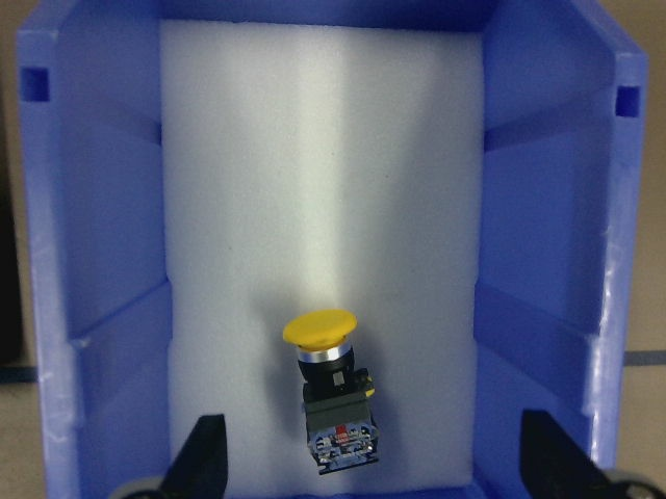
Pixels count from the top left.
Operator: Distance from camera: which is greater, the spot at x=248, y=58 or the spot at x=619, y=377?
[A] the spot at x=248, y=58
[B] the spot at x=619, y=377
Robot: A
Operator: Distance from camera: which is greater, the spot at x=259, y=77 or the spot at x=638, y=317?
[A] the spot at x=638, y=317
[B] the spot at x=259, y=77
Robot: A
Operator: How far does the camera sit from the spot at x=351, y=385?
[A] 134 mm
[B] 248 mm
Robot: B
Operator: Compute the depth of the spot at x=270, y=190 in camera coordinates.
[A] 151 mm
[B] 87 mm
[C] 263 mm
[D] 457 mm
Robot: C
Operator: Please compute the straight-line distance between the spot at x=248, y=58 and the spot at x=220, y=211.
[A] 17 mm
[B] 28 mm
[C] 48 mm
[D] 82 mm
Robot: D
Operator: What depth does the camera see the spot at x=220, y=211 at?
[A] 375 mm
[B] 774 mm
[C] 261 mm
[D] 539 mm
Robot: C
Operator: Not the pixel distance, the real one: how far is the spot at x=270, y=190 from the spot at x=638, y=317?
[A] 163 mm
[B] 251 mm
[C] 106 mm
Robot: B
Operator: what is distance between the spot at x=619, y=377 and the spot at x=351, y=385
[A] 266 mm
[B] 122 mm
Robot: B
